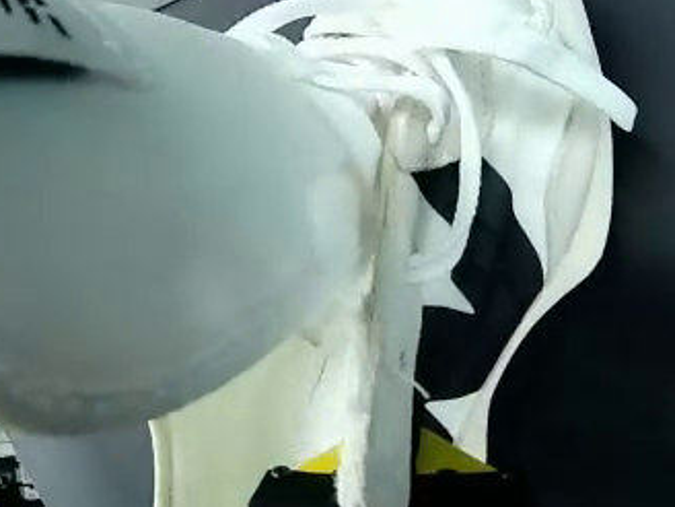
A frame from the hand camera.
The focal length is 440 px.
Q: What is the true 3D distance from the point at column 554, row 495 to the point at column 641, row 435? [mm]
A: 42
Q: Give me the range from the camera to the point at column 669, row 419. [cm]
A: 11.4
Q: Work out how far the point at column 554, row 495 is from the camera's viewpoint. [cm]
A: 13.5
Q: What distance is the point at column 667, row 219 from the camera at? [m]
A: 0.124
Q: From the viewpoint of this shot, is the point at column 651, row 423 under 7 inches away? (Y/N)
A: Y
